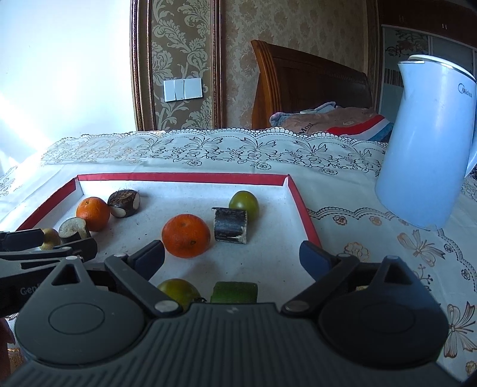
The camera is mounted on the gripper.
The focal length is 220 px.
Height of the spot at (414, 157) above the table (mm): 84
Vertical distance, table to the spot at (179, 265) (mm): 0
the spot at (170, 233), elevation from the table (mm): 30
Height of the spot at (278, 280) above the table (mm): 0
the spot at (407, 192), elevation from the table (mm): 36
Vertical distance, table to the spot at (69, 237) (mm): 35
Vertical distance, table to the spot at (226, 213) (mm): 35
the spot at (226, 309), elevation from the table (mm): 103
